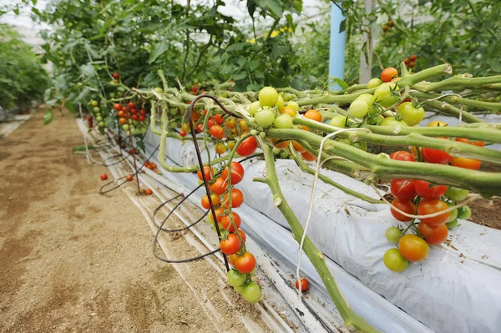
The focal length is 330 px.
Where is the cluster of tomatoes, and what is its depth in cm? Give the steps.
Location: (425, 207)
Endpoints: (398, 270), (455, 138)
Size in pixels = √((455 − 398)² + (270 − 138)²) = 144 px
Physical size ≈ 14.0 cm
Depth = focal length × physical size / size in pixels = 330 × 14.0 / 144 = 32.1 cm
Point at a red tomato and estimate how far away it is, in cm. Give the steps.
Location: (432, 209)
Endpoints: (417, 206), (448, 217)
Size in pixels = √((448 − 417)² + (217 − 206)²) = 33 px
Physical size ≈ 3.0 cm
Depth = focal length × physical size / size in pixels = 330 × 3.0 / 33 = 30.0 cm
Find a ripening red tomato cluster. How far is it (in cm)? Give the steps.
Location: (229, 219)
Endpoints: (214, 124), (245, 298)
Size in pixels = √((245 − 214)² + (298 − 124)²) = 177 px
Physical size ≈ 21.9 cm
Depth = focal length × physical size / size in pixels = 330 × 21.9 / 177 = 40.8 cm
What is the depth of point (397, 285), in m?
0.380
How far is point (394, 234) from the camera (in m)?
0.368
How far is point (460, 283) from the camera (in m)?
0.338
